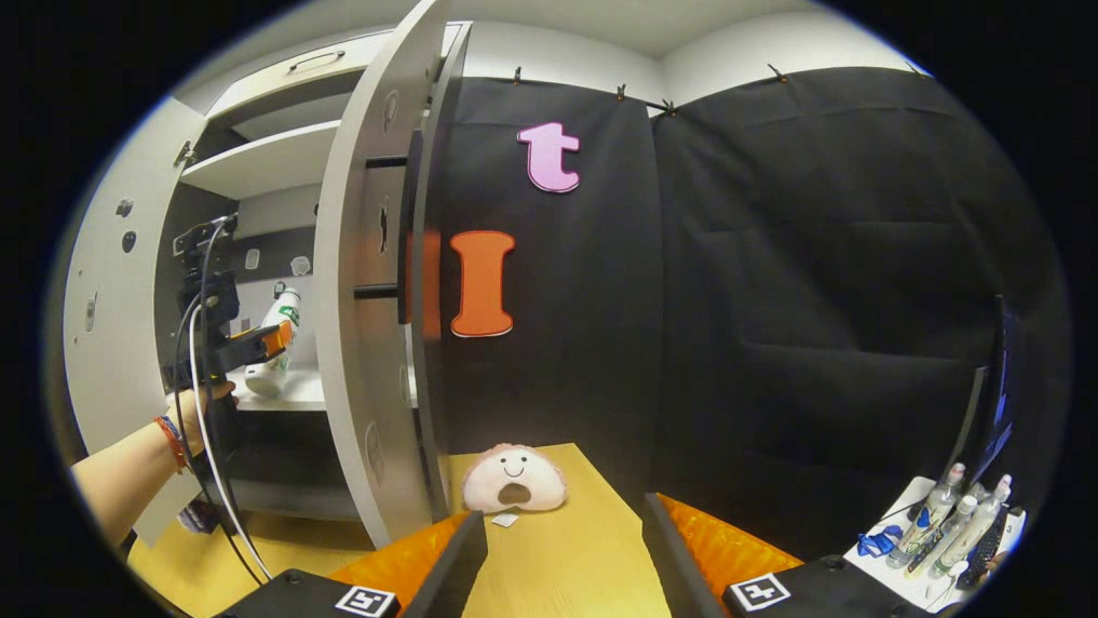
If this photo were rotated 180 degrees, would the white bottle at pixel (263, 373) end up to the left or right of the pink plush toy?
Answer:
Right
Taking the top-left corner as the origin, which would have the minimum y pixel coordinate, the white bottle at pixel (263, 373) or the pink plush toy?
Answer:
The white bottle
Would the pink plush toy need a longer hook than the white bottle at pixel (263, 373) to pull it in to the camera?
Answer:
Yes
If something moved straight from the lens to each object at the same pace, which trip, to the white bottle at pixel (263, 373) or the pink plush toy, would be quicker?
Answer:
The white bottle
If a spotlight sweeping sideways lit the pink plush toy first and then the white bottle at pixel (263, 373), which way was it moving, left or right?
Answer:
Left
